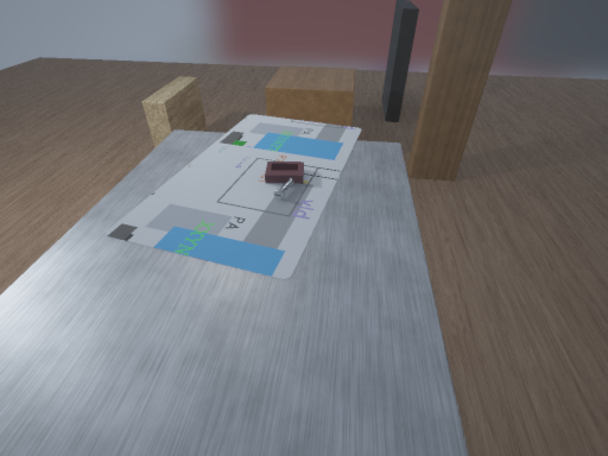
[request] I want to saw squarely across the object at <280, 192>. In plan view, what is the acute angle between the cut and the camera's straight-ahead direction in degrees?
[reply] 65
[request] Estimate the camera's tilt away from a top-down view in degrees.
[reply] 51
